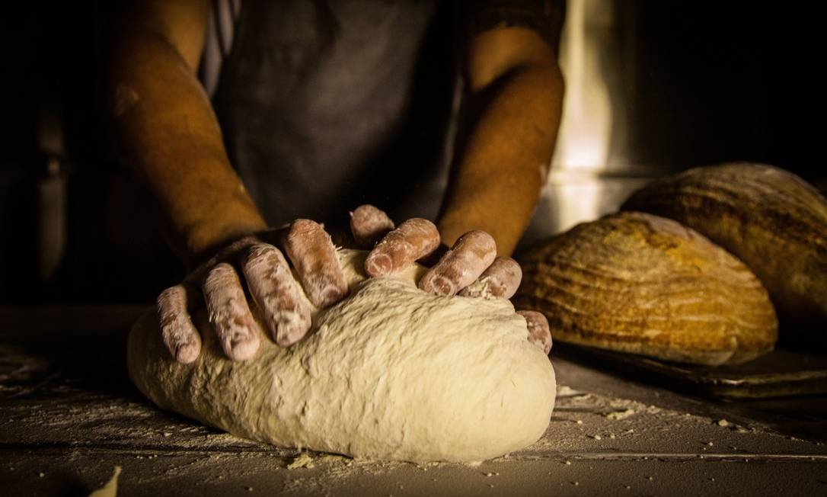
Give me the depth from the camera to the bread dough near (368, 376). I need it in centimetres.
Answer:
~57.5cm
